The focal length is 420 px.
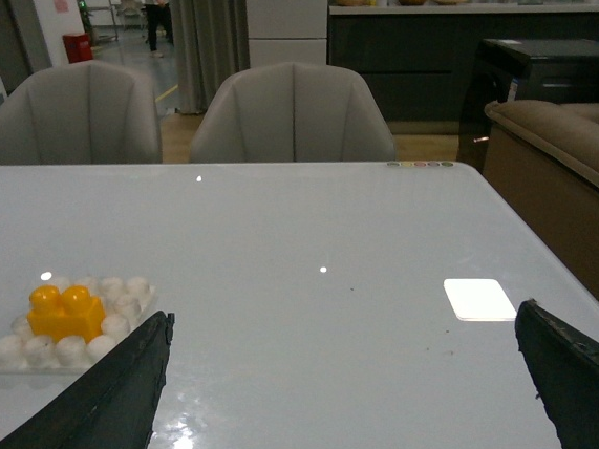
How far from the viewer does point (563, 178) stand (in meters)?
1.210

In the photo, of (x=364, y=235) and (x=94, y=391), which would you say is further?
(x=364, y=235)

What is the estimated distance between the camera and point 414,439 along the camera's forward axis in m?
0.354

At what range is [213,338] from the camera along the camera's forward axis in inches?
17.76

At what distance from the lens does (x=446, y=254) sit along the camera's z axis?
1.961ft

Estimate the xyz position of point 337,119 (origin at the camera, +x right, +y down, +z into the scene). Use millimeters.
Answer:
(91, -254, 1008)

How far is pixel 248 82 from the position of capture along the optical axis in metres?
0.992

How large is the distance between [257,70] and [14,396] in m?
0.828

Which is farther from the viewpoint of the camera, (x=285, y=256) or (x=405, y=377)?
(x=285, y=256)

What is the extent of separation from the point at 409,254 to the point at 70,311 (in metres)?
0.430

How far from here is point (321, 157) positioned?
1034mm

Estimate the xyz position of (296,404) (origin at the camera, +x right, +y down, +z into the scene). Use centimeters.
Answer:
(-0.3, 16.5, 38.2)

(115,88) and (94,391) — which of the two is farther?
(115,88)

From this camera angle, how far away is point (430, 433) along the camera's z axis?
1.175 feet

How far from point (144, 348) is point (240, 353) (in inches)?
14.45

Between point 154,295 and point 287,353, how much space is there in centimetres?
19.1

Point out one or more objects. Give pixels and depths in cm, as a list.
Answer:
- block (66, 315): 41.1 cm

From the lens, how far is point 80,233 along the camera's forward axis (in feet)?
2.137
